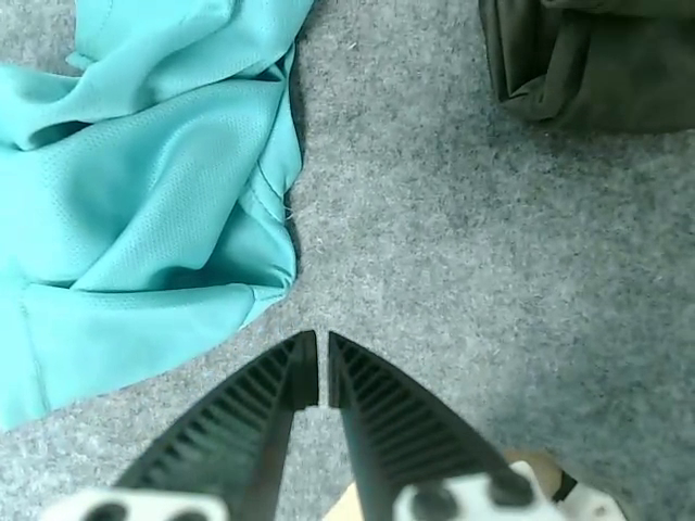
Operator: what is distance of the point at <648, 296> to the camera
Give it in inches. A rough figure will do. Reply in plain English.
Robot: The depth of the point at <648, 296> is 7 in.
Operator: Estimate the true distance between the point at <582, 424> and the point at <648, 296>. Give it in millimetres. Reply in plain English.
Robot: As the crow flies, the point at <582, 424> to the point at <648, 296> is 55 mm.
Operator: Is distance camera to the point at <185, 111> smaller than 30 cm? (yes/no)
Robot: Yes.
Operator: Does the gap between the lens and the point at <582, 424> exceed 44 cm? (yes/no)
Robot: No.
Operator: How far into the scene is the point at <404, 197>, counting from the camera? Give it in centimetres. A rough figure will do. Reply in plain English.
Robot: From the lens, the point at <404, 197> is about 18 cm away.
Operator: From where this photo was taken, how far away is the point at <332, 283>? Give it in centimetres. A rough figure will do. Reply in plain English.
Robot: From the lens, the point at <332, 283> is about 19 cm away.
